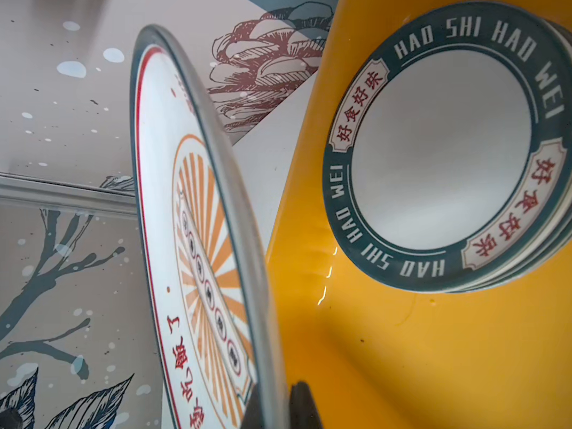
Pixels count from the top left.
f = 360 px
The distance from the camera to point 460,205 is 218 mm.
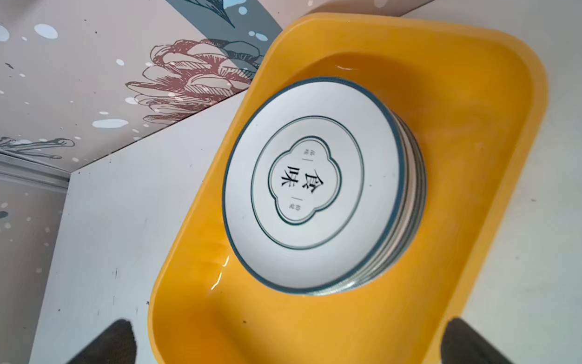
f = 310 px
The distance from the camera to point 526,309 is 228 mm.
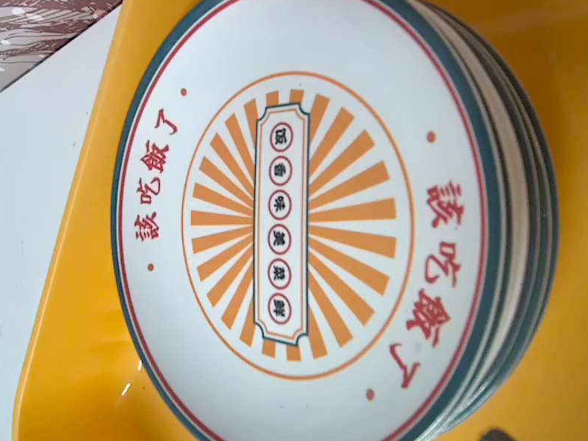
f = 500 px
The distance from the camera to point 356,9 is 173 mm.
